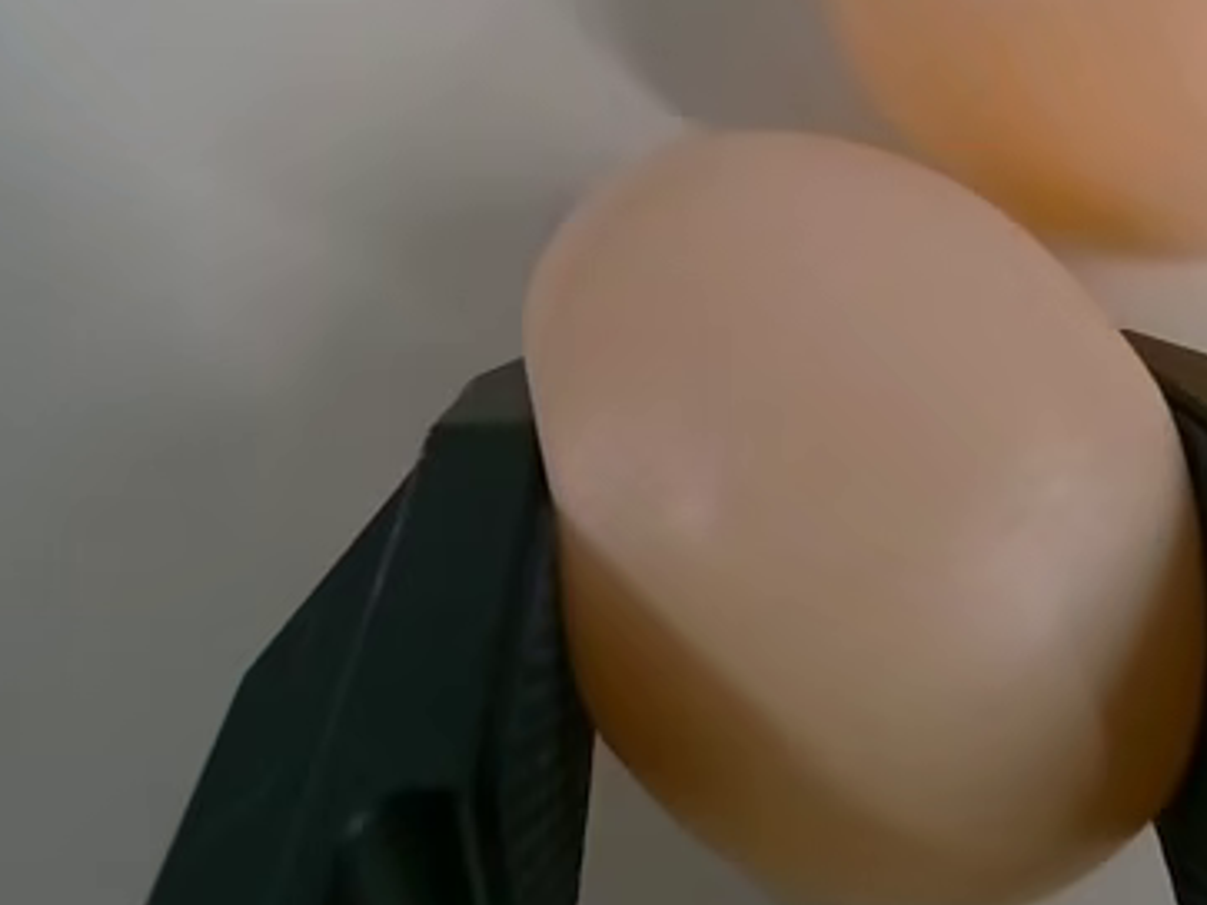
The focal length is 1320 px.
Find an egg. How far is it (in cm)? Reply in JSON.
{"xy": [879, 557], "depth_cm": 6.7}
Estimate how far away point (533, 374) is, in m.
0.078
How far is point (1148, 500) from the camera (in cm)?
7.2
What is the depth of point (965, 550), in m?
0.068
